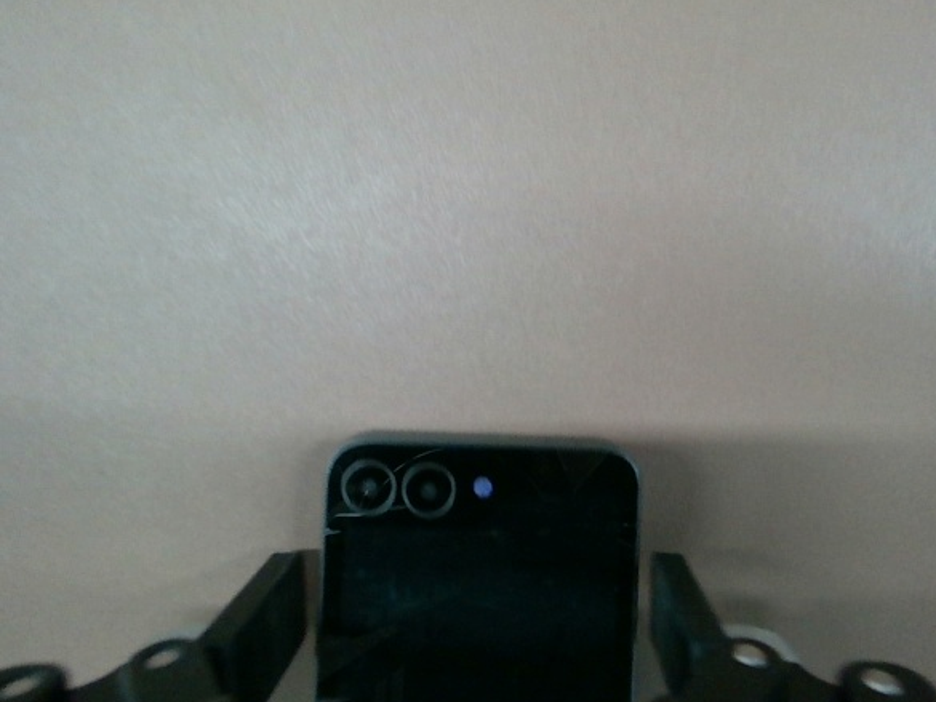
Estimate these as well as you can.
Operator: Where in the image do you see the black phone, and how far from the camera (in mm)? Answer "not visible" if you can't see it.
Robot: <479, 578>, 139 mm
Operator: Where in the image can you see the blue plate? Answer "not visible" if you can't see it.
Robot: not visible
